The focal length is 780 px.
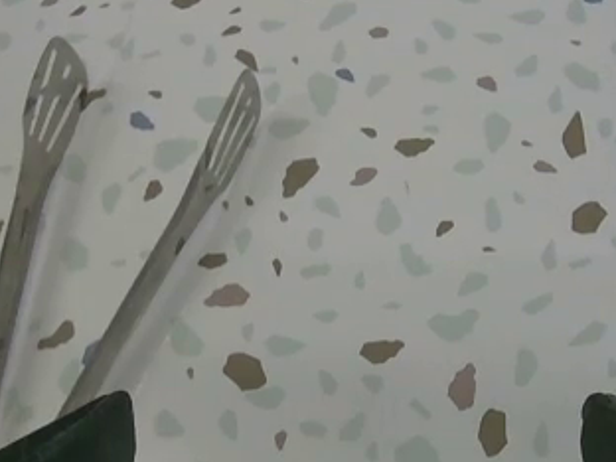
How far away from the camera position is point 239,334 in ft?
1.170

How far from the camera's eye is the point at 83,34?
0.453 m

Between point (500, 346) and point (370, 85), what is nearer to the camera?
point (500, 346)

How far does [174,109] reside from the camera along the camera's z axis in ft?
1.380

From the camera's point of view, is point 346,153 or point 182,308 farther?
point 346,153

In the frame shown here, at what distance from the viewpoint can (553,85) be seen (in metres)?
0.394

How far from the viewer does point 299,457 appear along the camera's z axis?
1.071 ft

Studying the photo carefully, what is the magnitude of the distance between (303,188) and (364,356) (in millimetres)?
92

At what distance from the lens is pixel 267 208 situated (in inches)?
15.16

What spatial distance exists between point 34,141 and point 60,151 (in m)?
0.016

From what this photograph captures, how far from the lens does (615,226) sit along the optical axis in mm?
354

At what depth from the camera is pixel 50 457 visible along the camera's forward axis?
0.110 meters

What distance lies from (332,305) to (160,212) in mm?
101

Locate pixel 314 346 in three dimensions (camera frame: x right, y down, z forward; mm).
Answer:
(3, 52, 348)

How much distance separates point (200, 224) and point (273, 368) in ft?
0.276

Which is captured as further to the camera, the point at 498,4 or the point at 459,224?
the point at 498,4

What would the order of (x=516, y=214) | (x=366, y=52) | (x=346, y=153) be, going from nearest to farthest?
(x=516, y=214) < (x=346, y=153) < (x=366, y=52)

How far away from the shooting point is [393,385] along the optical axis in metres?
0.334

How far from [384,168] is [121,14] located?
0.181 m

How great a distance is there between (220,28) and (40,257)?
0.514ft

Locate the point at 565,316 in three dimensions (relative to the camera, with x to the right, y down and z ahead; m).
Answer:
(0.115, 0.038, 0.338)

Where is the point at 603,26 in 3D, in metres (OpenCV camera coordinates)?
(0.154, -0.106, 0.406)

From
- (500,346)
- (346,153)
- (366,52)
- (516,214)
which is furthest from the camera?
(366,52)
